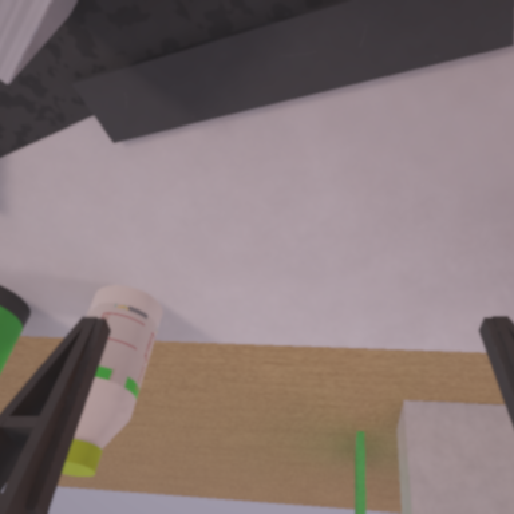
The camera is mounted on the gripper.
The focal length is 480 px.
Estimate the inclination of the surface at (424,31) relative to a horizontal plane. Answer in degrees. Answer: 0°
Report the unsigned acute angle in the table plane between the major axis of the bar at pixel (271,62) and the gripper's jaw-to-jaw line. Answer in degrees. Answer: 17°
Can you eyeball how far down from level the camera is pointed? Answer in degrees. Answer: 40°
